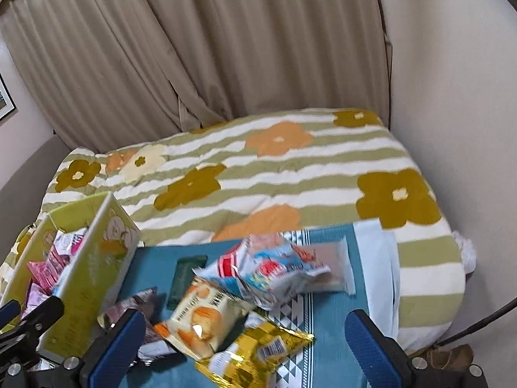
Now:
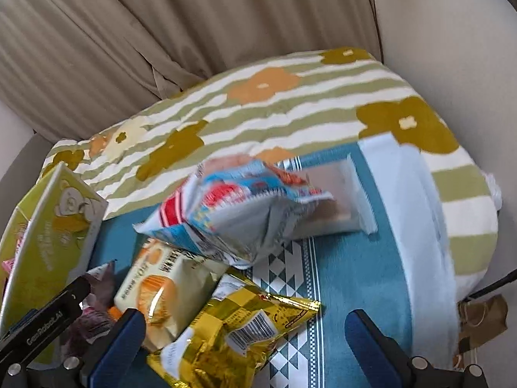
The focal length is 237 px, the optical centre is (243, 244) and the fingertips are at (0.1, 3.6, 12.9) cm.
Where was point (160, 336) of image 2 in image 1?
[205, 348]
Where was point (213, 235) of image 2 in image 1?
[260, 290]
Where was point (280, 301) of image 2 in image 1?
[288, 332]
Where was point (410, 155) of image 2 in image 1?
[388, 240]
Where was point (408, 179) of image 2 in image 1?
[383, 258]
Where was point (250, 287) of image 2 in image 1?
[270, 321]
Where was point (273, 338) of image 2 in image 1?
[282, 355]
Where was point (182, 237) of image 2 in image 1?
[232, 285]
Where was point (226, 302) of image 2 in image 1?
[258, 330]
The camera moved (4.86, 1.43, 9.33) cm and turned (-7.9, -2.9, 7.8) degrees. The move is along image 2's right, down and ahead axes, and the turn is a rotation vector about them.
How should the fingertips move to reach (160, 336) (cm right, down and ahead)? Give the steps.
Match in image 1: (205, 348)
Lens distortion: too large to triangulate
Depth by eye ≈ 16.3 cm
Right of the camera ≈ -6.3 cm
Down from the camera ≈ 7.0 cm
From the fingertips = (right, down, depth) - fingertips = (-6.3, 7.0, 16.3) - (0.1, 3.6, 12.9) = (-6.4, 3.4, 3.4) cm
Between the fingers? no
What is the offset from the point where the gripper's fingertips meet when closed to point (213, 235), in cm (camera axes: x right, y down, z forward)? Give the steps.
Match in image 1: (260, 290)
Lens distortion: small
With the camera's turn undone = (260, 290) rotated by (7.9, 2.9, -7.8) degrees = (276, 254)
Shift in x = 276 - 213 = 63 px
Pixels from centre = 276 - 243 = 33 px
Depth = (focal length · move right - pixels from centre · move ahead) / shift = (237 · 4.86 - 33 · 9.33) / 63 = (1151.82 - 307.89) / 63 = 843.93 / 63 = 13.4 cm
Right of the camera = (x - centre x) · depth / focal length = (213 - 243) · 13.4 / 237 = -1.7 cm
Down from the camera = (y - centre y) · depth / focal length = (235 - 244) · 13.4 / 237 = -0.5 cm
From the fingertips = (right, down, depth) - fingertips = (-1.7, -0.5, 13.4) - (0.1, 3.6, 12.9) = (-1.8, -4.1, 0.5) cm
Between the fingers? no
